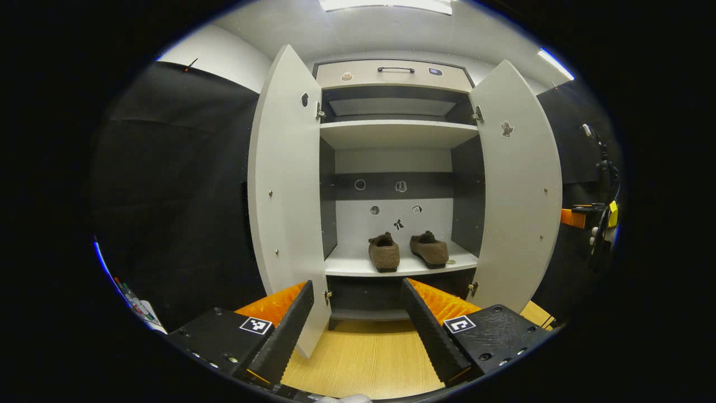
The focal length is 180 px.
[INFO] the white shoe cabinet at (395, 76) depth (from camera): 407mm
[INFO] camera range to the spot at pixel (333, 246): 673mm
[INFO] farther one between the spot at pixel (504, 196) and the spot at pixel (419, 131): the spot at pixel (419, 131)
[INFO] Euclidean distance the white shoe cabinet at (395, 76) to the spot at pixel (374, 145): 312mm
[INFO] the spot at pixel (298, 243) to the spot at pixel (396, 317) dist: 406mm
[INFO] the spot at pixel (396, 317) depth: 440mm
